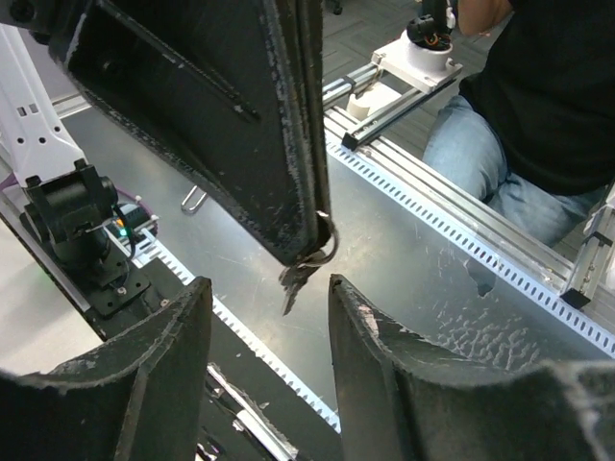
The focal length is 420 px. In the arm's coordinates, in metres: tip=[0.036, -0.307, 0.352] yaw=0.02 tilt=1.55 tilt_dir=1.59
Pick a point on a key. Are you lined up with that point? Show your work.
Key: pixel (295, 274)
Spot straight below the gripper: (270, 283)
Error right in the image ≈ 0.004 m
Error up in the image ≈ -0.017 m, after correcting for the viewing angle (in raw pixels, the point is above the landing spot)
Image right, in the arm's axes = (cos(yaw), sin(yaw)) = (cos(0.02), sin(0.02)) = (1.000, 0.020)
Image up, in the arm's axes = (-sin(yaw), cos(yaw)) = (-0.020, 1.000)
Move = error right * image right + error up * image up = 0.004 * (1.000, 0.020) + (-0.017) * (-0.020, 1.000) = (0.004, -0.017) m
Goal = tip + move = (0.036, -0.307) + (0.004, -0.017) = (0.040, -0.324) m
Distance to move = sqrt(0.004^2 + (-0.017)^2) = 0.017 m
Lined up (within 0.02 m)? 0.017 < 0.02, so yes
